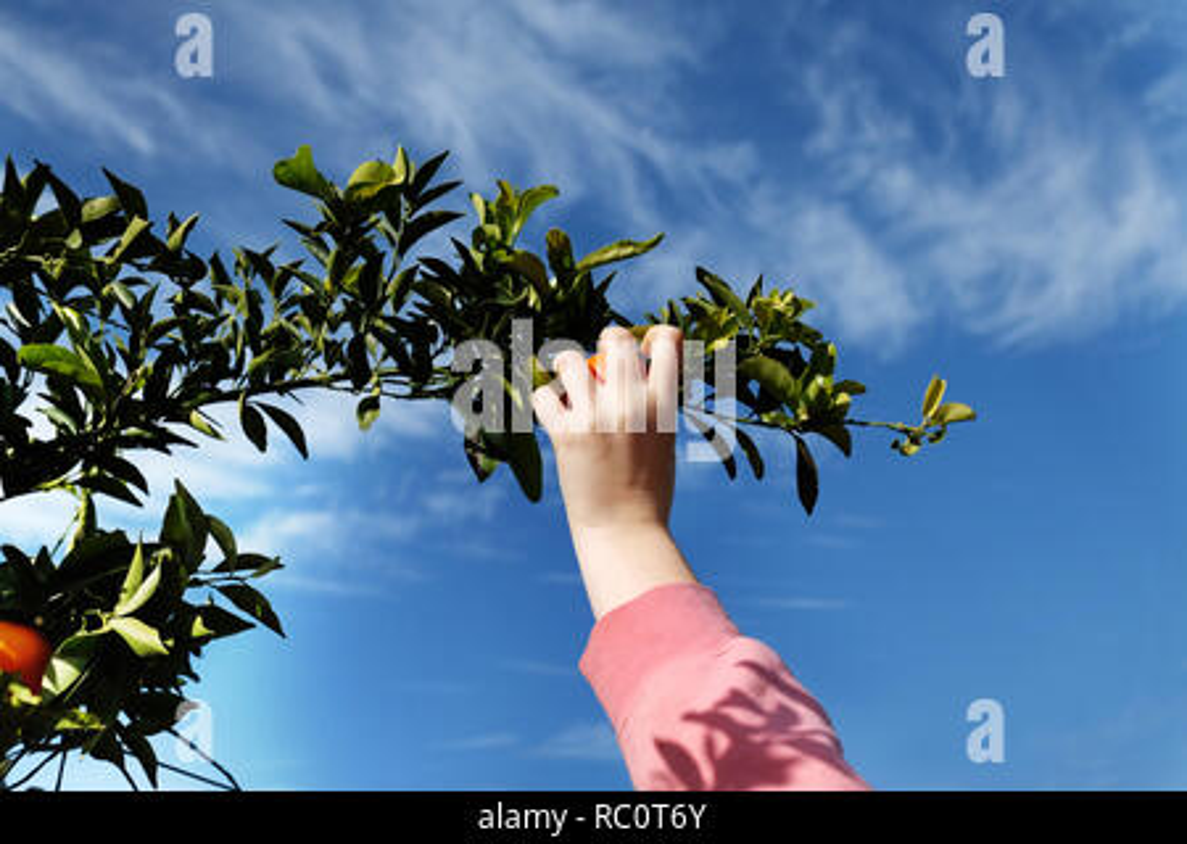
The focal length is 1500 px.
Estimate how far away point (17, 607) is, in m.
0.909
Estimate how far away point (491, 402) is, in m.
0.970
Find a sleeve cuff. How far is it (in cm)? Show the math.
Location: (650, 642)
Endpoints: (589, 681), (716, 597)
Size in pixels = √((716 - 589)² + (681 - 597)²) = 152 px
Physical size ≈ 7.0 cm
Distance from the camera = focal length × physical size / size in pixels = 1500 × 7.0 / 152 = 69.1 cm
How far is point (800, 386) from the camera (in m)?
1.017
